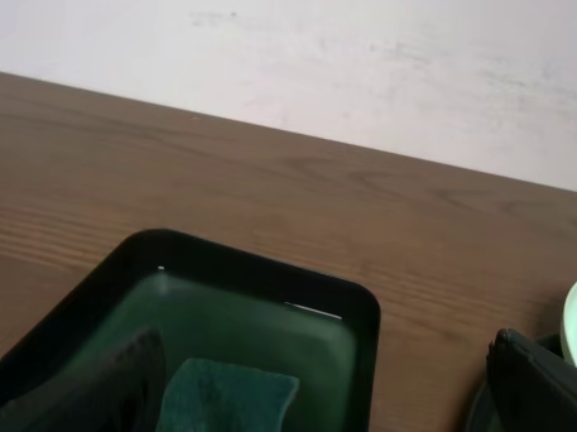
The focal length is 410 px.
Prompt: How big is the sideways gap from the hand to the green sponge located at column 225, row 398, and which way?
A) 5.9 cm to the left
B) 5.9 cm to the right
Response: A)

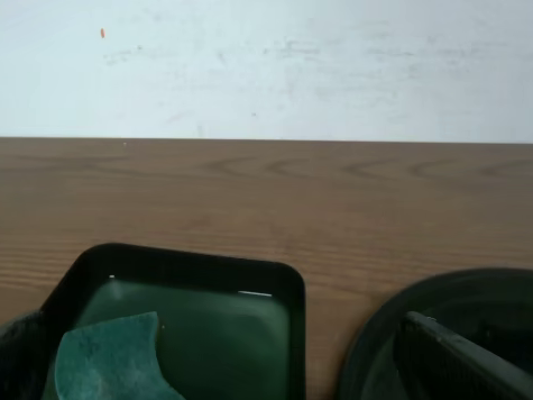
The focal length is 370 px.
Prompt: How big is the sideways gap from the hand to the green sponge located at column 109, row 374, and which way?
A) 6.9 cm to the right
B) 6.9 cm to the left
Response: B)

